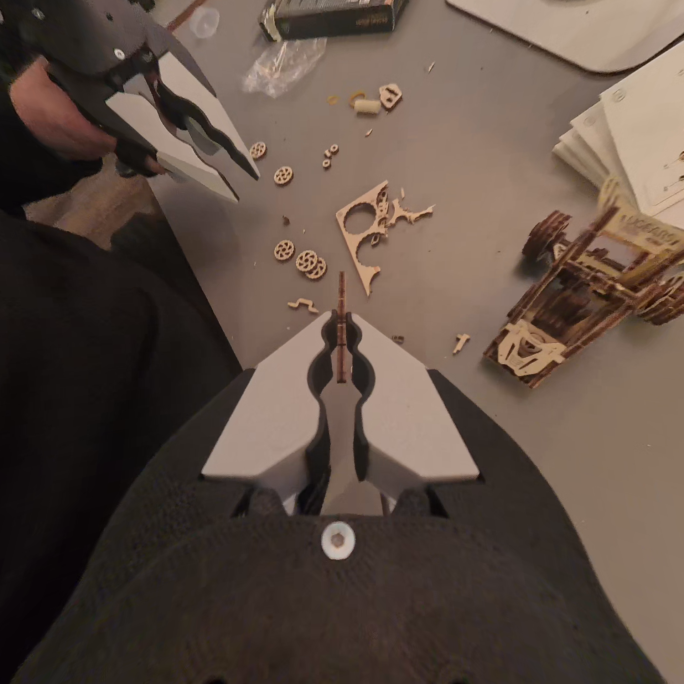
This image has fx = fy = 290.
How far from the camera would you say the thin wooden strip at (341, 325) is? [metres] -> Along the camera's viewing axis, the thin wooden strip at (341, 325) is 0.136 metres out.
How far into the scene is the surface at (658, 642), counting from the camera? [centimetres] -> From the lens, the surface at (658, 642) is about 14.7 centimetres away.
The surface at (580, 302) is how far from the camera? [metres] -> From where the picture was taken, the surface at (580, 302) is about 0.159 metres away.
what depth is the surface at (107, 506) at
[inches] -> The surface at (107, 506) is at a depth of 6.5 inches.
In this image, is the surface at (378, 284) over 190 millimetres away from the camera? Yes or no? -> Yes
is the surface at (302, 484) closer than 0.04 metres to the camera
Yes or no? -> No
